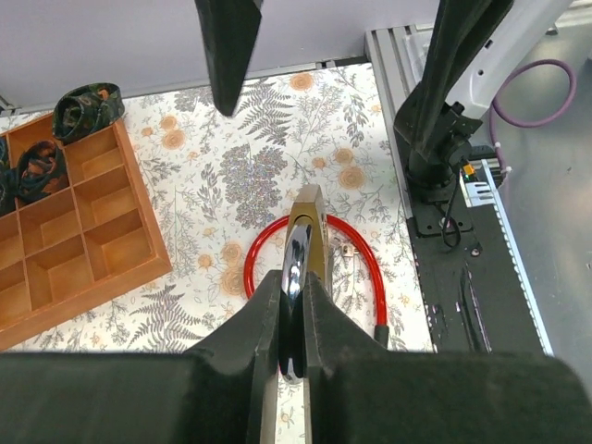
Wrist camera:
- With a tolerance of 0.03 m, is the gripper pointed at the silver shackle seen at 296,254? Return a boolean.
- true
